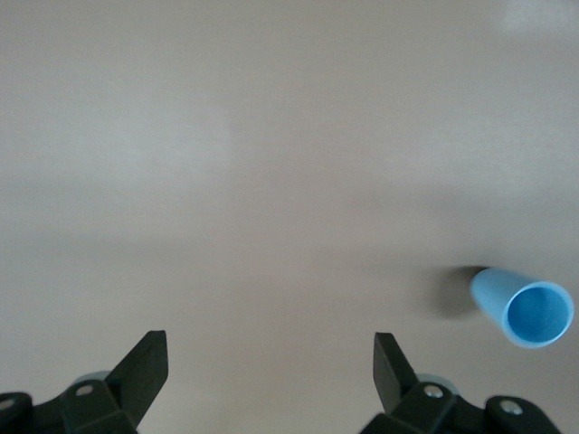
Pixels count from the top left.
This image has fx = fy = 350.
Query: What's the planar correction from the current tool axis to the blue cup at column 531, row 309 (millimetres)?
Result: right: 322 / down: 79
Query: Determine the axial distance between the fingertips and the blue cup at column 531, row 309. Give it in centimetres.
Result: 28.4
